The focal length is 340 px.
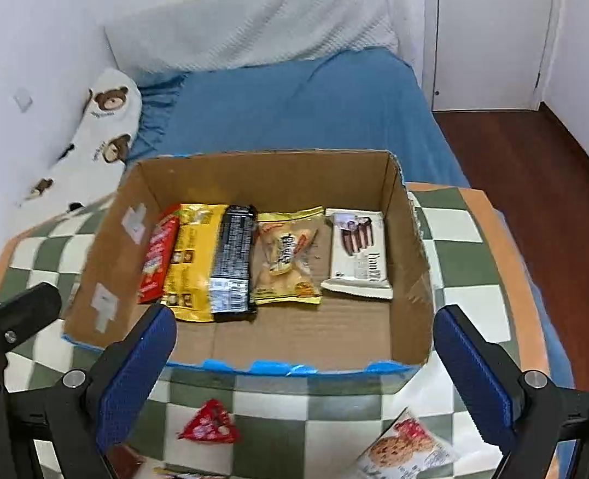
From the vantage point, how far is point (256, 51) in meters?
1.491

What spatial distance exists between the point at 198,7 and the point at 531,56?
6.356ft

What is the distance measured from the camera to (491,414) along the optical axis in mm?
67

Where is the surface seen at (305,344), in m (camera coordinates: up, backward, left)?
(-0.115, -0.357, -0.012)

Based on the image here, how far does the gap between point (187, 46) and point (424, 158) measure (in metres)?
1.303

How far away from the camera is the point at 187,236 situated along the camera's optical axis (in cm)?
40.4

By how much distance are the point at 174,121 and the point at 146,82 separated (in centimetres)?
48.7

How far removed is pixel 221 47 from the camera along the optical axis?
1.470 m

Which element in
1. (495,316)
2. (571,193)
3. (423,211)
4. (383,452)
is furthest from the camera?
(571,193)

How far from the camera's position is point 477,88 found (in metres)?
1.694

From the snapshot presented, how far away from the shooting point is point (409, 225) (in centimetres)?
32.3

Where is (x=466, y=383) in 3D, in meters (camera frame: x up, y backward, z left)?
(-0.043, -0.083, -0.050)

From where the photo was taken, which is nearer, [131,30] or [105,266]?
[105,266]

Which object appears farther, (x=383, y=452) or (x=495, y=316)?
(x=495, y=316)

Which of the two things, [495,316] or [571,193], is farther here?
[571,193]

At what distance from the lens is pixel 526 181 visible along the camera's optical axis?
1426 millimetres

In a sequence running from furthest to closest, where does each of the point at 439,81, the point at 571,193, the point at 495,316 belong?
the point at 439,81 → the point at 571,193 → the point at 495,316

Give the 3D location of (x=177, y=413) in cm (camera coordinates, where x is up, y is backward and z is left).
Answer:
(-19.7, -32.8, 13.1)

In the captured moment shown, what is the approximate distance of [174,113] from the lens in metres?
1.345

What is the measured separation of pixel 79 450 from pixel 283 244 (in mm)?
339

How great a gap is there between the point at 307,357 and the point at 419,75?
71.29 inches

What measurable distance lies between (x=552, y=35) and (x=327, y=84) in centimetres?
151.6

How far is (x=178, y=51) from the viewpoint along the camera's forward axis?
1.476m
